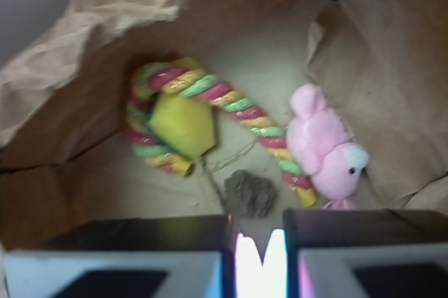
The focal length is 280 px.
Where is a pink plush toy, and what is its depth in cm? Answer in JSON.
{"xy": [333, 161], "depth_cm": 18.0}
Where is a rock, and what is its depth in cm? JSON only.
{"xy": [251, 195], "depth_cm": 20.9}
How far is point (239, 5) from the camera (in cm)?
19.5
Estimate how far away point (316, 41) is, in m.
0.191
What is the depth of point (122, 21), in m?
0.113
